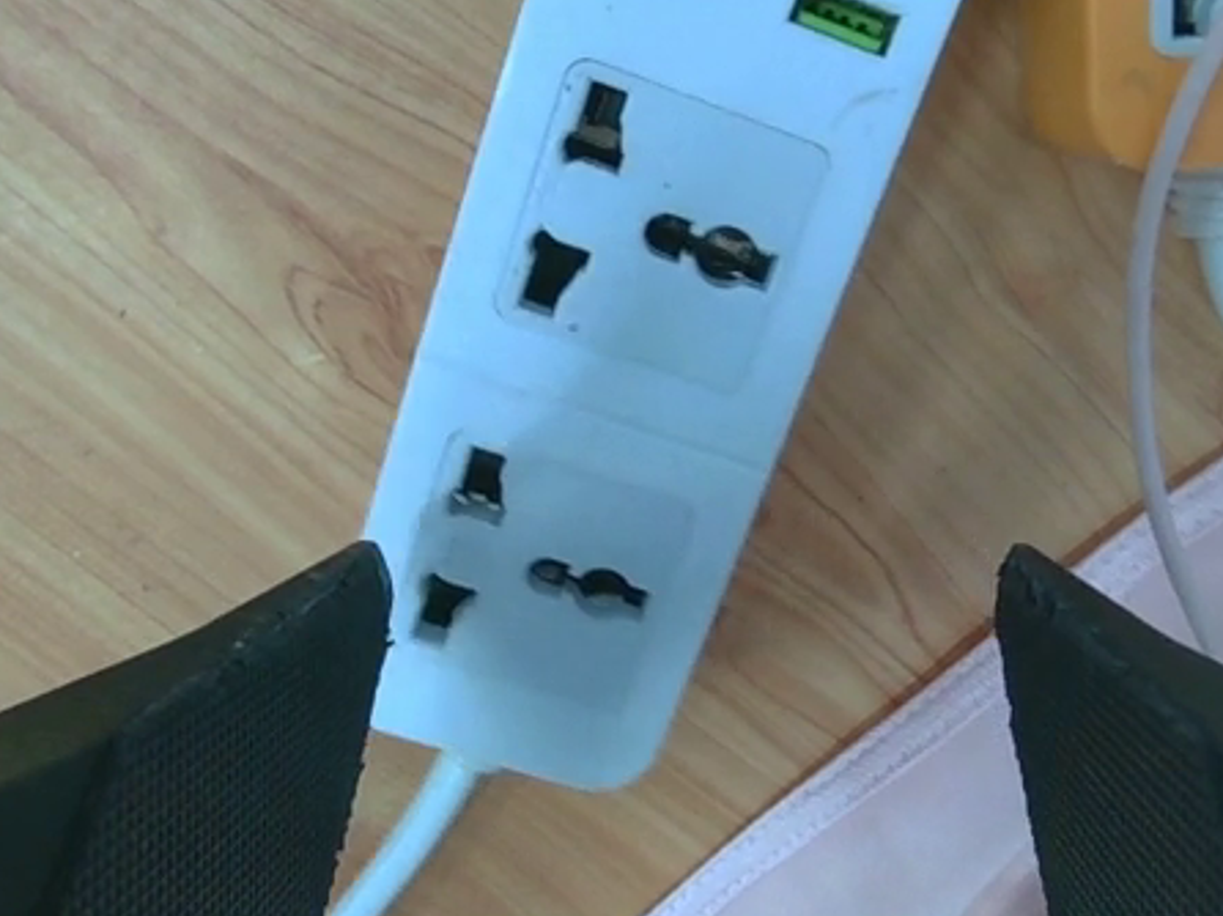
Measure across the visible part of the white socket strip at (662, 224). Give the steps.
Real size: about 4.8 cm
Endpoints: (479, 151), (840, 296)
Size in the image = sqrt((840 - 479)^2 + (296 - 151)^2) = 389 px
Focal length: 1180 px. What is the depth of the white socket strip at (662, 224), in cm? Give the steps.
Depth = focal length * real size / size in the image = 1180 * 4.8 / 389 = 14.6 cm
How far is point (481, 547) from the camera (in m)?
0.158
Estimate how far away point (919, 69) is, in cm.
14.1
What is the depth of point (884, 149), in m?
0.144
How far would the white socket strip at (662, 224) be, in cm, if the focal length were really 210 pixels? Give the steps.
Depth = focal length * real size / size in the image = 210 * 4.8 / 389 = 2.6 cm
